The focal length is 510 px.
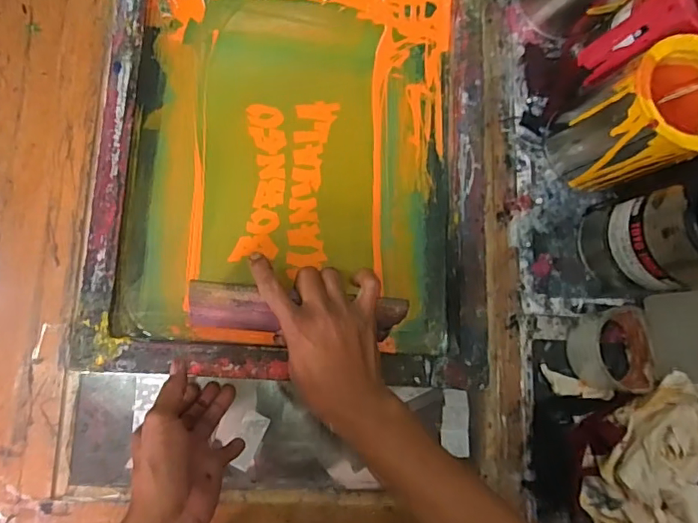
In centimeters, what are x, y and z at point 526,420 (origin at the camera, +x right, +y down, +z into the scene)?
(18.3, 16.8, 57.8)

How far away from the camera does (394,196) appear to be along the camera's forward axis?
1.894 feet

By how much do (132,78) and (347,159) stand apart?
0.797ft

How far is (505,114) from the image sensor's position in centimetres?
62.6

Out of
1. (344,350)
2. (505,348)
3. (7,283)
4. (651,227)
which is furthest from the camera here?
(505,348)

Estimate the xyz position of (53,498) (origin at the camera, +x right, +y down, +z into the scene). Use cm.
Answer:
(-28.3, 22.7, 45.4)

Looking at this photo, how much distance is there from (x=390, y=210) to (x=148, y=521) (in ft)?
1.25

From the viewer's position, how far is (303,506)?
1.683 ft

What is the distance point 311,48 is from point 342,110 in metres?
0.08

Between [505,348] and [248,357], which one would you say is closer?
[248,357]

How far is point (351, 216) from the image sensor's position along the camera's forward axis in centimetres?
57.0

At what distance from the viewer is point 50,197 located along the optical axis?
493mm

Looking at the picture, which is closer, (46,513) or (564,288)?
(46,513)

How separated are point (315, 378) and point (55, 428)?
27.2cm

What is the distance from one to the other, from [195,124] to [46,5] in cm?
21.4

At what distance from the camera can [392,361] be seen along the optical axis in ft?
1.72

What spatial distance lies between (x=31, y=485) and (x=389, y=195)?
1.524 feet

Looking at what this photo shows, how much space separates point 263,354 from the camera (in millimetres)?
487

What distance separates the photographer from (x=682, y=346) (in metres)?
0.58

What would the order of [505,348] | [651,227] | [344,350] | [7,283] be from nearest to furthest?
[344,350], [7,283], [651,227], [505,348]

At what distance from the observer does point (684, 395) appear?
0.59 metres

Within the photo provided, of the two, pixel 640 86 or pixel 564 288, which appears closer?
pixel 640 86

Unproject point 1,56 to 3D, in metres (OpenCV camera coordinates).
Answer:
(-0.371, -0.220, 0.499)
